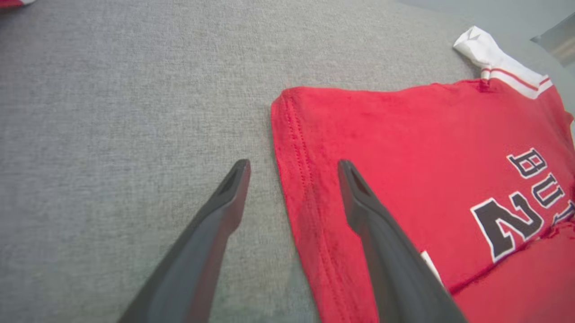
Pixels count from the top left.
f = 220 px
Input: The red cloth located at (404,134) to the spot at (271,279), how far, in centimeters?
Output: about 14.6cm
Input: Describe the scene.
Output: A red sports jersey with white trim and black lettering outlined in white lies on a grey fabric surface. Two dark gripper fingers reach in from the bottom, one of them over the edge of the red cloth. Another bit of red and white shows at the top left corner.
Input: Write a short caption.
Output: Gripper over a red jersey
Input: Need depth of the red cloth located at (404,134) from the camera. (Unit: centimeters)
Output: about 17.6cm
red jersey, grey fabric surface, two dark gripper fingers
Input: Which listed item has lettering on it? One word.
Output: Jersey
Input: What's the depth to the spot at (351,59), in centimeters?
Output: about 19.7cm
